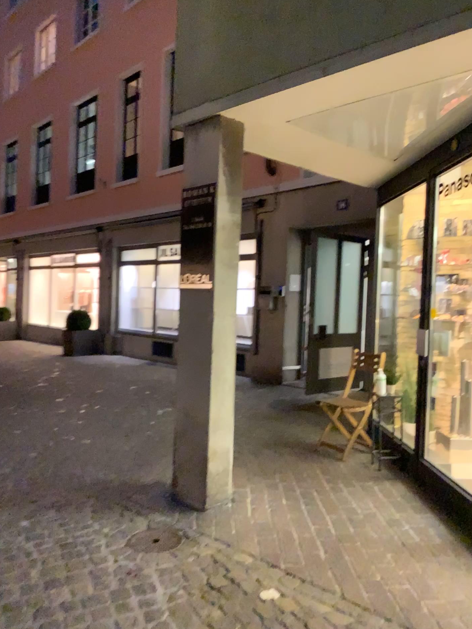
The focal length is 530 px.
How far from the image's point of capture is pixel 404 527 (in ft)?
10.2

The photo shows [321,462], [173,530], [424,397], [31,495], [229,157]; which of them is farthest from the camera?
[321,462]

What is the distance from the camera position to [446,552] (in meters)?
2.81

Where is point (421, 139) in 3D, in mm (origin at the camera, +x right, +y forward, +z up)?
(1176, 3354, 1104)

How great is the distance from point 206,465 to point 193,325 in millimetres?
863

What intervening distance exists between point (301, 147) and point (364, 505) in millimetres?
2426

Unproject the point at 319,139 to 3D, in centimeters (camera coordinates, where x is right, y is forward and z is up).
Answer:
(55, 349, 115)

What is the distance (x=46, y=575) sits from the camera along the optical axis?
8.29 ft

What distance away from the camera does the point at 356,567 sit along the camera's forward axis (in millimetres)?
2636

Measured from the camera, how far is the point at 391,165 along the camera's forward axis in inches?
158

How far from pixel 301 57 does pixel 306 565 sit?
8.31 ft

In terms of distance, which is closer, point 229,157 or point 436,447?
point 229,157

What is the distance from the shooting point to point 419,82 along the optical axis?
8.29 ft

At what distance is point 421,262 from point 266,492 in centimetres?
196

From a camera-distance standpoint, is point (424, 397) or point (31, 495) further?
point (424, 397)

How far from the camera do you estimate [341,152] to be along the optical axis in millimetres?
3730

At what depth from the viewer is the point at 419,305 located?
152 inches

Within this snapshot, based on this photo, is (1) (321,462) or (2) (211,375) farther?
(1) (321,462)

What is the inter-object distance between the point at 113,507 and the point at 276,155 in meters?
2.65

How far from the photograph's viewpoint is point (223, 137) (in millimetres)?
3228

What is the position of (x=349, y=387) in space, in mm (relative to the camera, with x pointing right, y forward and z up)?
(1031, 4864, -667)

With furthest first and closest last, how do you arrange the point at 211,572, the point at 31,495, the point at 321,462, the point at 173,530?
the point at 321,462 > the point at 31,495 > the point at 173,530 > the point at 211,572

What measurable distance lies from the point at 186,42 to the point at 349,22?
1.26 m
